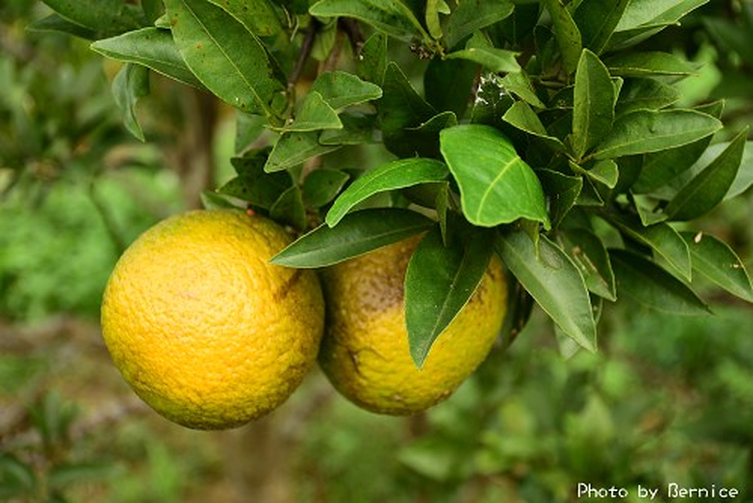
> Please compute the straight-line distance between the green leaf located at (353,237) and the pair of hanging citrus fruit located at (274,324). Use a full sentence.
The Euclidean distance from the green leaf located at (353,237) to the pair of hanging citrus fruit located at (274,324) measures 43 millimeters.
> Whats the length of the green leaf located at (353,237)
Use a full sentence.
Based on the photo, the length of the green leaf located at (353,237) is estimated at 58 millimeters.
> Tell me how long the pair of hanging citrus fruit located at (274,324) is, end to end. Use a full sentence.
Lengthwise, the pair of hanging citrus fruit located at (274,324) comes in at around 141 millimeters.
> Depth estimate for the green leaf located at (353,237), please. Use a full sentence.
As far as I can tell, the green leaf located at (353,237) is 454 millimeters from the camera.
